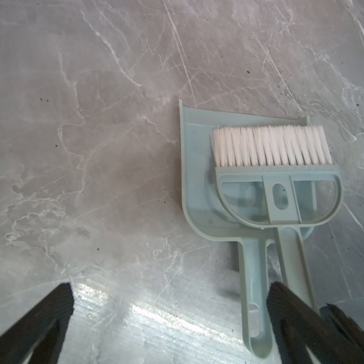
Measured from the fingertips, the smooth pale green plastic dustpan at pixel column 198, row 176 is 11 cm away.
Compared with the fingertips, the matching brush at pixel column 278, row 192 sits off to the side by 10 cm to the right.
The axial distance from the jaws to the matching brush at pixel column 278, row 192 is 10 cm.
